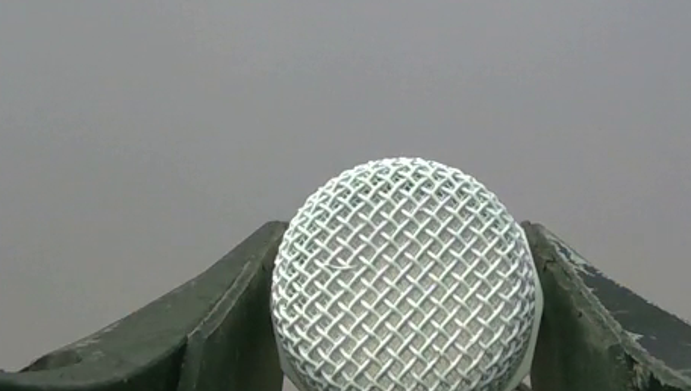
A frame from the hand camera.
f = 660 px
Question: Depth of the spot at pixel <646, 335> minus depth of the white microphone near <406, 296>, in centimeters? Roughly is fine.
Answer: -2 cm

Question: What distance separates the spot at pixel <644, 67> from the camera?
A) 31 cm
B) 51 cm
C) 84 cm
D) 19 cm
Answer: B

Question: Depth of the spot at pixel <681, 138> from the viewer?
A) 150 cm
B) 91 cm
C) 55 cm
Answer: C

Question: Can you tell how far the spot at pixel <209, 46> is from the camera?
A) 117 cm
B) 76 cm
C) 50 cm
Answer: C

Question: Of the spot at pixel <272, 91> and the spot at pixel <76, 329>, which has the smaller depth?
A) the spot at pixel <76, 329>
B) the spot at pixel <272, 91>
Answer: B

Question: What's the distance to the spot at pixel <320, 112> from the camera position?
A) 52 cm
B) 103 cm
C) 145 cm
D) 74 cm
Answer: A

